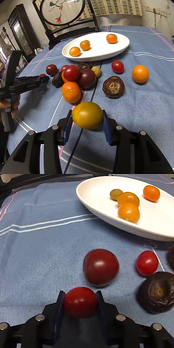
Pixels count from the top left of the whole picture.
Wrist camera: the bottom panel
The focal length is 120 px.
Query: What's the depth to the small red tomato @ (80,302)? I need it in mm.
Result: Maybe 99 mm.
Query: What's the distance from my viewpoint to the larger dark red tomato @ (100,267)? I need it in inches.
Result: I'd estimate 4.3 in.
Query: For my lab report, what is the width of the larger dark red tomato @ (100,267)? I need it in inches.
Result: Looks like 1.4 in.
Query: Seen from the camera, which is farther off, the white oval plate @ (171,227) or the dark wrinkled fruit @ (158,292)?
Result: The white oval plate is further.
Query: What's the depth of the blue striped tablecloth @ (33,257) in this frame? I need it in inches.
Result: Maybe 6.3 in.
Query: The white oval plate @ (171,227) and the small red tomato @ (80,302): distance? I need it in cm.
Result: My estimate is 22.1 cm.
